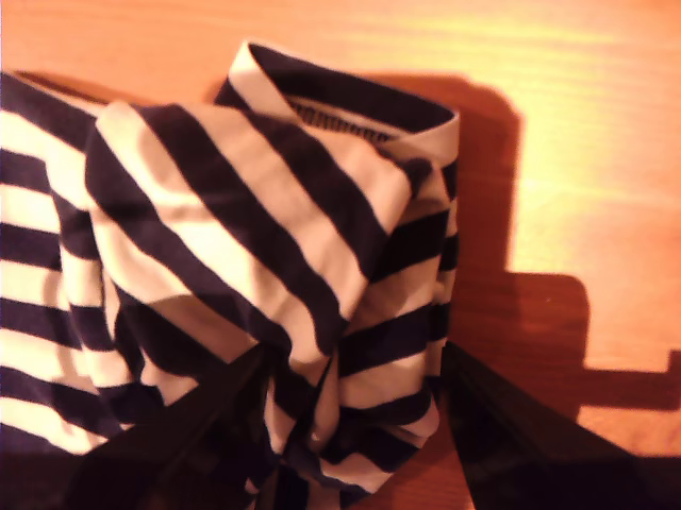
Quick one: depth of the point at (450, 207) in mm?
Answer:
118 millimeters.
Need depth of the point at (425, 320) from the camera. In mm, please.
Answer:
120 millimeters.
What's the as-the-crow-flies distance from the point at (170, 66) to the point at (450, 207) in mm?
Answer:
94 millimeters.
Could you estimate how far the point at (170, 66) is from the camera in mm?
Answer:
146 millimeters.
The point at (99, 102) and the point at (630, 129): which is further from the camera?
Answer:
The point at (99, 102).
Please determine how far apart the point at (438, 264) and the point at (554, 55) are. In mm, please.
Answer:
64 millimeters.
